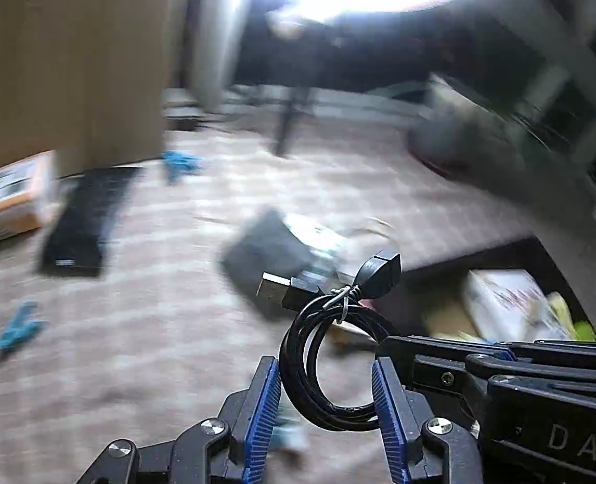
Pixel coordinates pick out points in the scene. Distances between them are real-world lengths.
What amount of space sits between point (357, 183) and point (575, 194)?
3.072ft

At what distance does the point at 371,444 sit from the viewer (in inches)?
8.23

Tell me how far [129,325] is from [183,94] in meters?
0.356

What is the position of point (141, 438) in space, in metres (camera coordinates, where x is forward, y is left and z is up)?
(0.178, 0.117, -0.135)

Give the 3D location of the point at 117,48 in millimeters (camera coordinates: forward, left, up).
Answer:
(248, 189, 205)

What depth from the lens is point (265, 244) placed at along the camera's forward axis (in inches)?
11.04

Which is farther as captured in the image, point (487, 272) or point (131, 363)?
point (487, 272)

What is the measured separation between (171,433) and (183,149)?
0.324 metres

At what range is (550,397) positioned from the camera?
0.166 feet

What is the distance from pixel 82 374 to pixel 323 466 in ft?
0.659

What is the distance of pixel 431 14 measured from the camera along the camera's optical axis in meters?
0.429

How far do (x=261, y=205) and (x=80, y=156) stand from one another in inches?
9.02

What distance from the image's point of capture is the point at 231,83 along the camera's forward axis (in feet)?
1.435

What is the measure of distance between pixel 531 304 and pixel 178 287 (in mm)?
382

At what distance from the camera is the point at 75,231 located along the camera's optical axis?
0.858ft

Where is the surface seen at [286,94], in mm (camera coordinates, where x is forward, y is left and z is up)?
(501, 23, 249)

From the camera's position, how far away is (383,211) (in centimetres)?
39.0

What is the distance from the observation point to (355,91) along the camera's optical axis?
55.5cm

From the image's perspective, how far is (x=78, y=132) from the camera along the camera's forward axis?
283 mm

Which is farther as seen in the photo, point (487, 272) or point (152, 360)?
point (487, 272)

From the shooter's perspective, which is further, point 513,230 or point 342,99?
point 342,99

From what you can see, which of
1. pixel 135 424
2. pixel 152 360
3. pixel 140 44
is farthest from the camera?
pixel 140 44

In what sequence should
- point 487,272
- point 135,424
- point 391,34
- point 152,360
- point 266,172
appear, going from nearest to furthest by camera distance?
point 135,424 → point 152,360 → point 487,272 → point 266,172 → point 391,34
